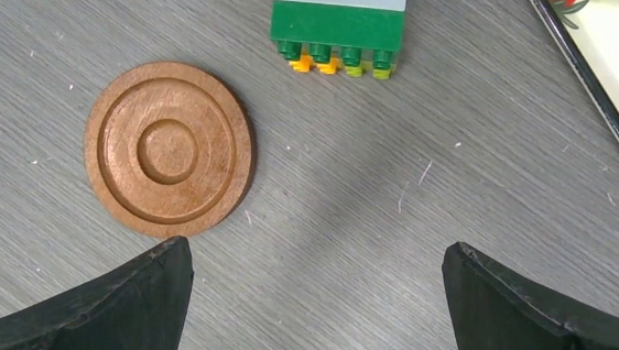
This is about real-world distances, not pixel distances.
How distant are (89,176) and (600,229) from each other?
31.7 centimetres

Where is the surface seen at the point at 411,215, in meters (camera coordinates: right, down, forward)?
(0.063, 0.025, 0.291)

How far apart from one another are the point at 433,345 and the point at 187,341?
16.0 cm

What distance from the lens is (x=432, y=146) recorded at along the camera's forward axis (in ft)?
0.945

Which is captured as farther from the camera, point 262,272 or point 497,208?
point 262,272

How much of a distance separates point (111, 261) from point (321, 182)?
0.149 m

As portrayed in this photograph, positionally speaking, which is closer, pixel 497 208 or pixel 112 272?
pixel 112 272

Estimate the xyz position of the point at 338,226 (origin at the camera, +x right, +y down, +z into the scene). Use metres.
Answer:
(0.018, 0.032, 0.297)

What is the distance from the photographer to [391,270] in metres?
0.294

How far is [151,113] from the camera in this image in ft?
0.986

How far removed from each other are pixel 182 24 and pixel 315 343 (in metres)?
0.220

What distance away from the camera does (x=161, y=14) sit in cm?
30.7

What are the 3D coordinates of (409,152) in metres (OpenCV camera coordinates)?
(0.061, -0.014, 0.290)

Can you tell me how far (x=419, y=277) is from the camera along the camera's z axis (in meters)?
0.292

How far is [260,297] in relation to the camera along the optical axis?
0.305m

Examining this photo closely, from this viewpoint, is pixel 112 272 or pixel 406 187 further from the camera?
pixel 406 187

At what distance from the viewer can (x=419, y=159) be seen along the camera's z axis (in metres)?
0.289

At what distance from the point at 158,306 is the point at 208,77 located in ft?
0.643

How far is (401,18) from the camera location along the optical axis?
227 mm

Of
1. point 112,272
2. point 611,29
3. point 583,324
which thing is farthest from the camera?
point 611,29

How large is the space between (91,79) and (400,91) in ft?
0.649

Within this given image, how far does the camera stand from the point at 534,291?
0.322ft

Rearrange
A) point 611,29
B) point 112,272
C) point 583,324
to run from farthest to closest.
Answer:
point 611,29 → point 112,272 → point 583,324
